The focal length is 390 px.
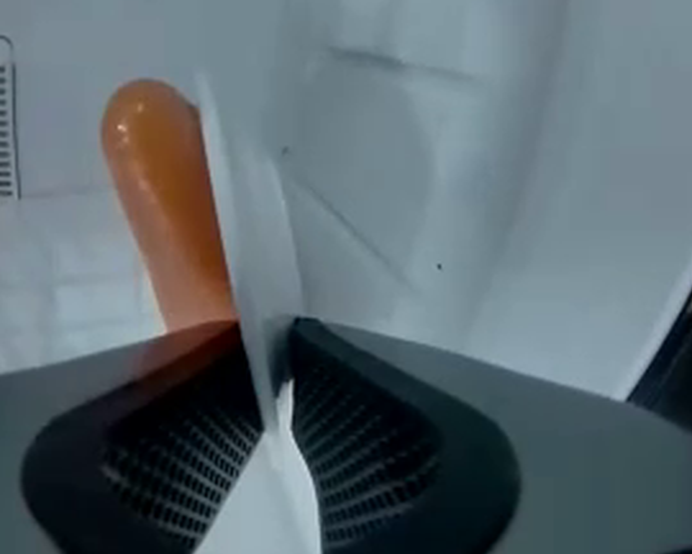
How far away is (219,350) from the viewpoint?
3.86 inches

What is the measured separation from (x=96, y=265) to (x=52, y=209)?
4.3 cm

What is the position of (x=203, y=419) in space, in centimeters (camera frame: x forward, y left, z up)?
(9.0, 3.2, -3.5)

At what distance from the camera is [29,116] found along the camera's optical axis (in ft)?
0.460

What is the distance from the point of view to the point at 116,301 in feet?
0.724

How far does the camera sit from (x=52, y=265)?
191mm

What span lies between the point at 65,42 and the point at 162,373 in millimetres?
161

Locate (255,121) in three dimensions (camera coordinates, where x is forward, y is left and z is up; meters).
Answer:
(0.188, 0.048, 0.080)

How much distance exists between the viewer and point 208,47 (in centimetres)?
15.7

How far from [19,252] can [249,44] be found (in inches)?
6.95

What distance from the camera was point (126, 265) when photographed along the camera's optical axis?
0.687ft

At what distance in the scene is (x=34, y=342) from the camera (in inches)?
8.39

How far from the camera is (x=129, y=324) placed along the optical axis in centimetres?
23.4

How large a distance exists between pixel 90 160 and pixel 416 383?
0.182 m

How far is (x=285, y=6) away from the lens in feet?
0.517

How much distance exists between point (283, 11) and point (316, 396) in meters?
0.171

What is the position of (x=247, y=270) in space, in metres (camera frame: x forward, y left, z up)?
(0.097, 0.024, 0.001)

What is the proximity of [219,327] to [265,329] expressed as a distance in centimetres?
1.3
